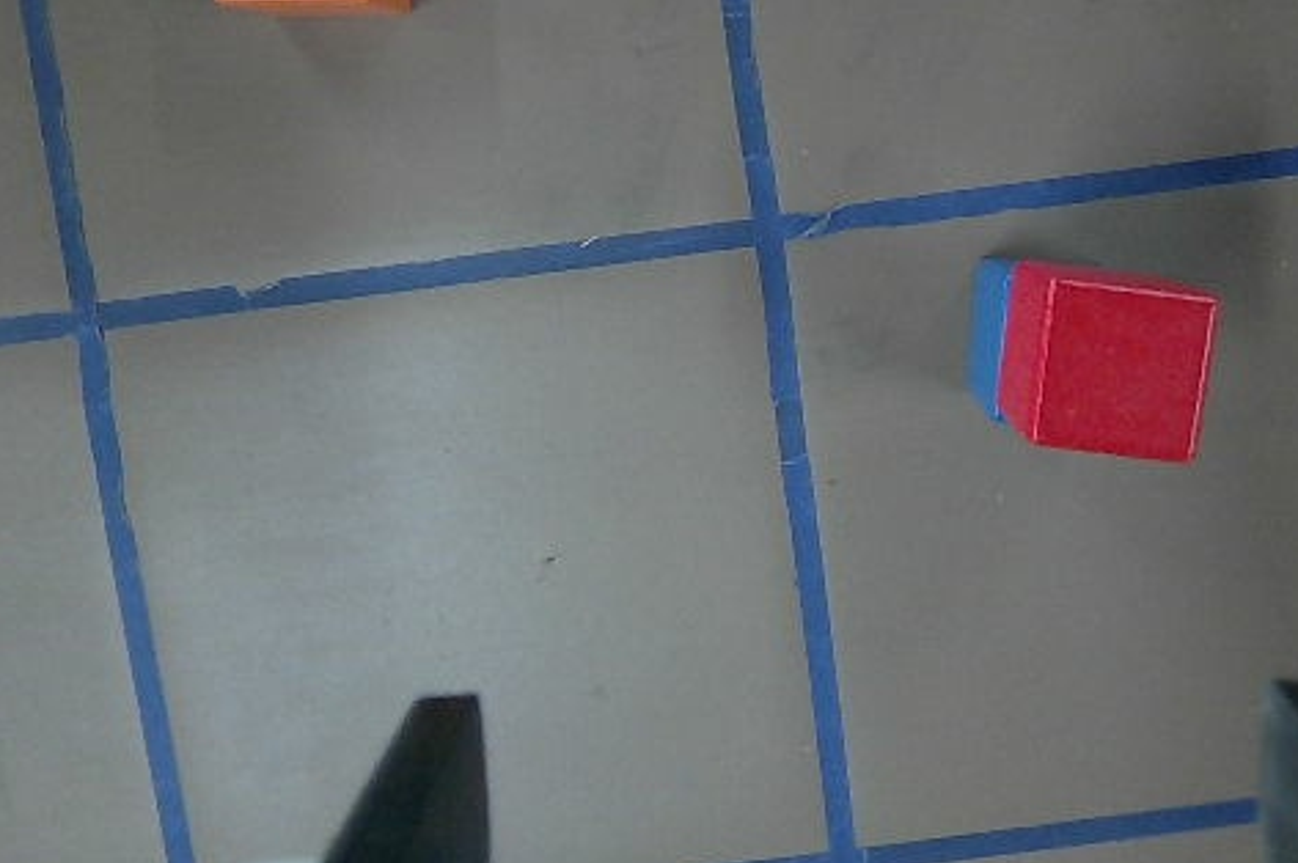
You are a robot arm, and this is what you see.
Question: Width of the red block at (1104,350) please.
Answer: Roughly 5.8 cm

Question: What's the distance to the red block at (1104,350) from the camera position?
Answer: Roughly 36.1 cm

